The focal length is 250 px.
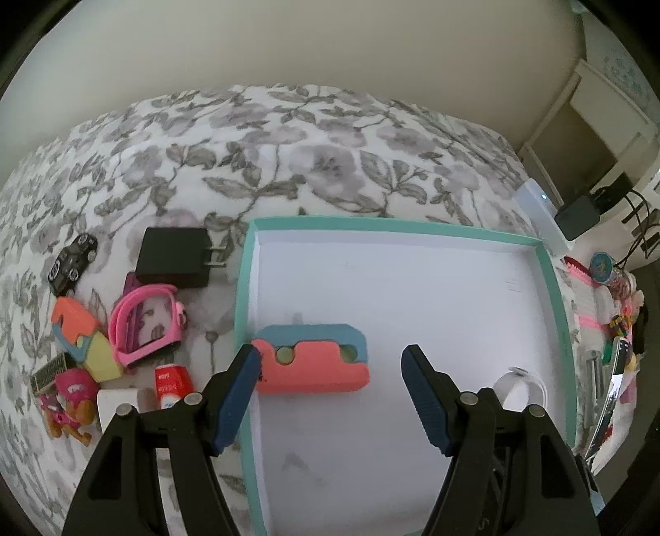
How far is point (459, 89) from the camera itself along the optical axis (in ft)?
1.002

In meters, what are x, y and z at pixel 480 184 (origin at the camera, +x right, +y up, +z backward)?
(0.188, 0.123, -0.258)

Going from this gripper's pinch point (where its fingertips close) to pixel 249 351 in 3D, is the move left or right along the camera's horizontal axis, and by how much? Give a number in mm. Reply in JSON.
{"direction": "left", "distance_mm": 34}

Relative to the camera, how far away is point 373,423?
148 millimetres

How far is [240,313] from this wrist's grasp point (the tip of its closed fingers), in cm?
5.5

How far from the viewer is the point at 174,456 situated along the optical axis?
1.86 inches

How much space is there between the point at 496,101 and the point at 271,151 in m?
0.441

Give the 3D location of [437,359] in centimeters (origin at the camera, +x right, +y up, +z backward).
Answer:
(8.0, -5.6, -17.0)

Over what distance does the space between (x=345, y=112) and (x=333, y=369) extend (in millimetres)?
304

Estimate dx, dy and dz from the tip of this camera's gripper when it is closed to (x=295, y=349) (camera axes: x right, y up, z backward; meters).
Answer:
(-0.019, -0.003, -0.011)

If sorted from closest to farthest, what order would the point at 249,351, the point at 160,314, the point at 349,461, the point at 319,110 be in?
the point at 249,351 → the point at 349,461 → the point at 160,314 → the point at 319,110

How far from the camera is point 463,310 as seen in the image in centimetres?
18.8

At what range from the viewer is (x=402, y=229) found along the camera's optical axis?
184 mm

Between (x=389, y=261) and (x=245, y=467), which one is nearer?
(x=245, y=467)

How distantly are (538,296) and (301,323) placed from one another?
0.823ft

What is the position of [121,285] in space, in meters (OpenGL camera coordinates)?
(-0.174, -0.001, -0.160)

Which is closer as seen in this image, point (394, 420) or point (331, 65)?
point (394, 420)

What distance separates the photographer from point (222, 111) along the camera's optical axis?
0.834ft

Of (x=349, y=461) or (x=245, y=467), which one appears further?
(x=349, y=461)

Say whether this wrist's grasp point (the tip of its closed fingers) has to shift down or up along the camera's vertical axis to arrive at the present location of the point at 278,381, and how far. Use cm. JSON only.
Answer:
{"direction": "down", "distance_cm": 2.0}

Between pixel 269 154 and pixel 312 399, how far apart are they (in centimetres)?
21.6

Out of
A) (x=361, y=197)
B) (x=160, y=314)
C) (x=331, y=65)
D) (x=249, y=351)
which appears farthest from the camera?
(x=331, y=65)

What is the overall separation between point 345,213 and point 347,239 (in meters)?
0.034

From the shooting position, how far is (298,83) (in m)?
0.310

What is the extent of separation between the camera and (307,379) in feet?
0.444

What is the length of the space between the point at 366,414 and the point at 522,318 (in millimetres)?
178

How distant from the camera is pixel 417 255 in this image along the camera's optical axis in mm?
200
